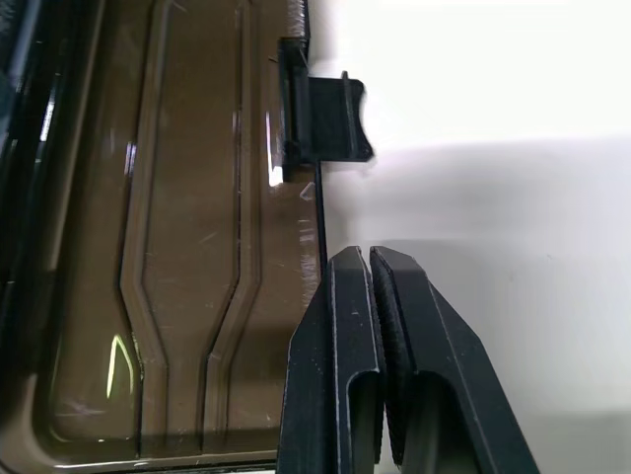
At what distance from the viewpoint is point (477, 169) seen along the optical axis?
0.412 ft

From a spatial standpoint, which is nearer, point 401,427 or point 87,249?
point 401,427

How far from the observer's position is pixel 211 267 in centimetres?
10.5

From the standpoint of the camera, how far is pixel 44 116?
0.113 meters

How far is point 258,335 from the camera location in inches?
3.84

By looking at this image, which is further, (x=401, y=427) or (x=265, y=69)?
(x=265, y=69)

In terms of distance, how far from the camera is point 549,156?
0.129 meters

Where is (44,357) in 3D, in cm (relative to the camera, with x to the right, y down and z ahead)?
(-6.5, 2.9, 9.3)

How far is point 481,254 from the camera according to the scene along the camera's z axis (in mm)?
114

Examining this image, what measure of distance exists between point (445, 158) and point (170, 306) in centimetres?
9.5

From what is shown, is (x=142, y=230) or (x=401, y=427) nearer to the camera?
(x=401, y=427)

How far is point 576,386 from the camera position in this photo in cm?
10.1

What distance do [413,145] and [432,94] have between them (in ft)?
0.078

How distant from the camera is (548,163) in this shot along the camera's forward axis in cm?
12.8

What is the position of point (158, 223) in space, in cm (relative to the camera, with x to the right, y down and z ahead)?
(-4.3, -0.4, 10.8)

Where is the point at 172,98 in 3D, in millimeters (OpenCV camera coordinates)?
(-44, -44, 123)

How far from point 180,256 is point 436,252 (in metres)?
0.073

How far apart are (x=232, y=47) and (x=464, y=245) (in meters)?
0.101

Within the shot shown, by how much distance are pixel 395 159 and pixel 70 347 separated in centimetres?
10.6

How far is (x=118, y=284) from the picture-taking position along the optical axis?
10.1 cm

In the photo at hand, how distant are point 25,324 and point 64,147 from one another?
0.051 m
